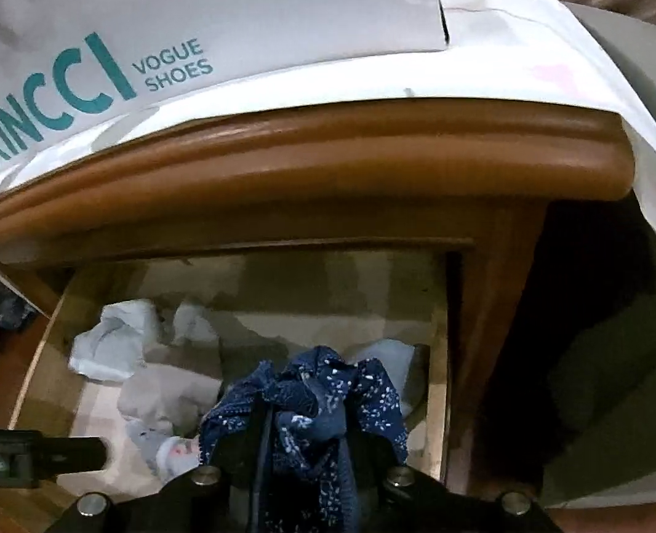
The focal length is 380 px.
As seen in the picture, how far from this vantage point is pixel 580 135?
0.082 meters

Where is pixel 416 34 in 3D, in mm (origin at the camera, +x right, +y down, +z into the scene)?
(29, -75, 104)

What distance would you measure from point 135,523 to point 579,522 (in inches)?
21.30

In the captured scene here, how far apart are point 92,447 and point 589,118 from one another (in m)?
0.236

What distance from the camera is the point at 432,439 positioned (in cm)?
17.6

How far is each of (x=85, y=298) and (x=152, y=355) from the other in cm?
15.1

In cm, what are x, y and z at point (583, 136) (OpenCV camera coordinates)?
(7.0, -3.7, 8.2)

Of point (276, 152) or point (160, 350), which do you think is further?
point (160, 350)

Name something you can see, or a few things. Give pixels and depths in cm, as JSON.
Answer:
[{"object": "cabinet", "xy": [500, 320], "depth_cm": 19.9}]

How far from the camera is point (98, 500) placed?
5.8 centimetres

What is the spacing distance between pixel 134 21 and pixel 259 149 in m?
0.078

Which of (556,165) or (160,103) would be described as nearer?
(556,165)

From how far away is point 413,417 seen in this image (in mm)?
238

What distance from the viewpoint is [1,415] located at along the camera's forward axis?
2.132ft

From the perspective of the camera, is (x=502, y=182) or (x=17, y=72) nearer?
(x=502, y=182)

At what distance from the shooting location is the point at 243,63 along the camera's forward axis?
12.0 cm

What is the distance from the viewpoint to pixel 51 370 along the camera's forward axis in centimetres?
29.2

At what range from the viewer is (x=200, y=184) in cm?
11.5
